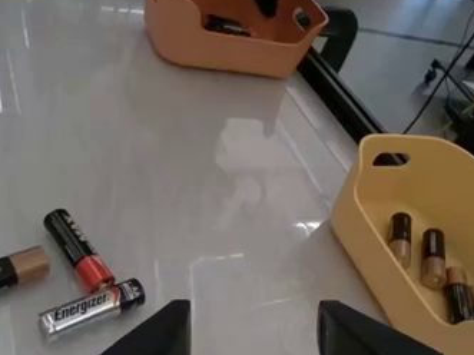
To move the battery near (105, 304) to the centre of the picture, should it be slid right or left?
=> right
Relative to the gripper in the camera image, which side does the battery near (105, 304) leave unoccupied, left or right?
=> right
